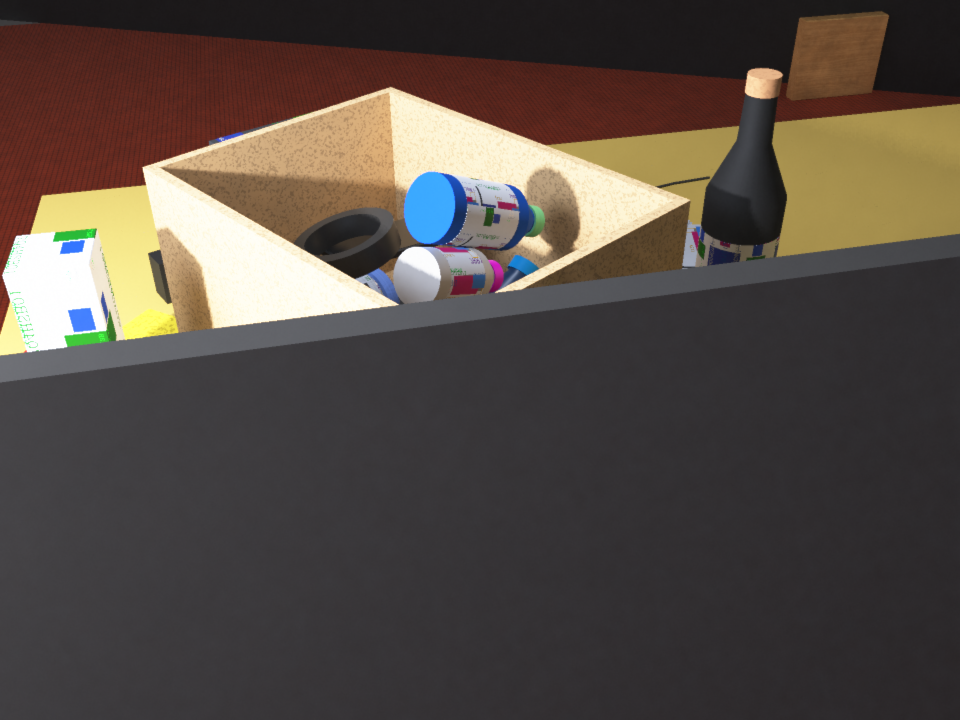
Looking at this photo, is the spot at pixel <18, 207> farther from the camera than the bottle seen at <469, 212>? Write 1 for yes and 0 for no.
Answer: 1
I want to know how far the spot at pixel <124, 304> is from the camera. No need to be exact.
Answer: Approximately 45 inches.
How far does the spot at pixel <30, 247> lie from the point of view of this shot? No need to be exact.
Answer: Approximately 33 inches.
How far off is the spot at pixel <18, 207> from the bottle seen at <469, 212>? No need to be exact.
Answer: Approximately 113 inches.
